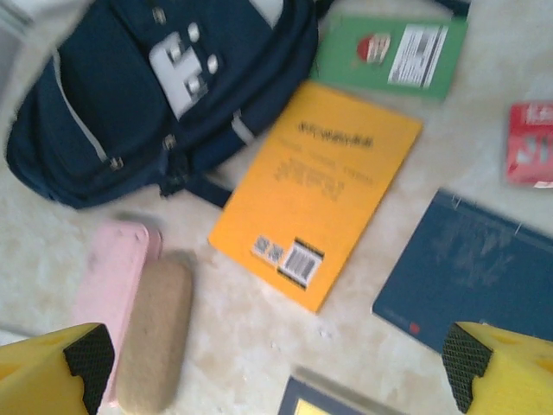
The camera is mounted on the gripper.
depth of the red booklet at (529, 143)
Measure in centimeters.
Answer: 29.0 centimeters
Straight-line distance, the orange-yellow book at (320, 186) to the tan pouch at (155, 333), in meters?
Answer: 0.223 meters
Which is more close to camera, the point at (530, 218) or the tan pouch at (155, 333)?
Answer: The point at (530, 218)
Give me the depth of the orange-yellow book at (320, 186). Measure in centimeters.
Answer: 34.2 centimeters
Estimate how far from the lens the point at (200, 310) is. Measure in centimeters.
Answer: 37.3 centimeters
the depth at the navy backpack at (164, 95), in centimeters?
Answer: 41.9 centimeters
